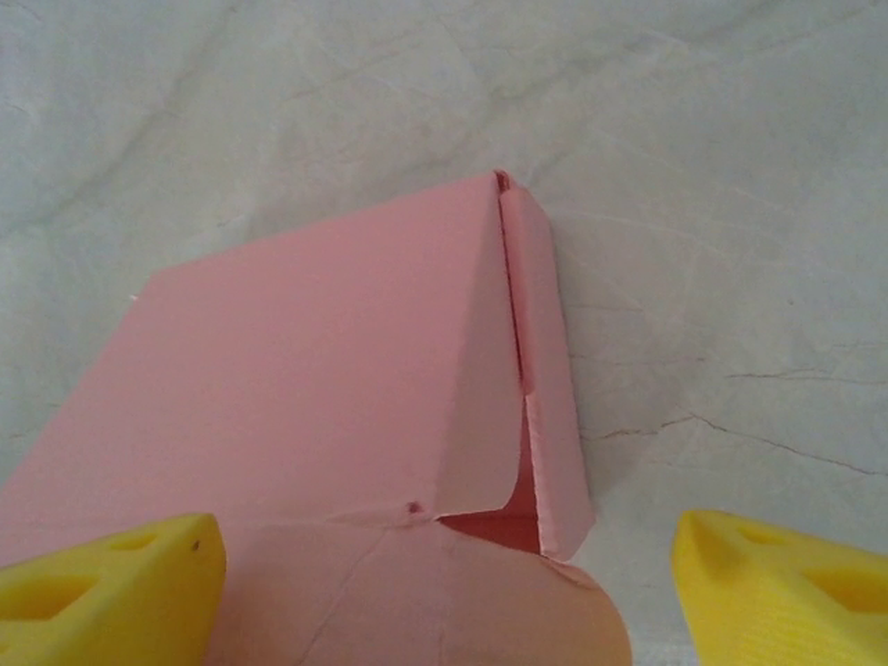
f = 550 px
end effector to the paper box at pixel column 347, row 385 axial - 0.043 meters
the paper box offset from gripper (L/R) - left by 0.023 meters
